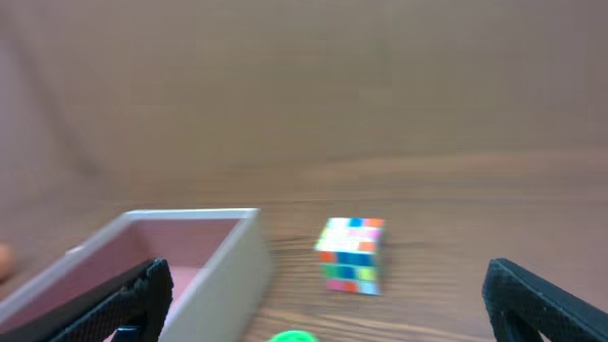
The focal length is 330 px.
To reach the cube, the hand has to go right.
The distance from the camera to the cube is 33.3 cm.
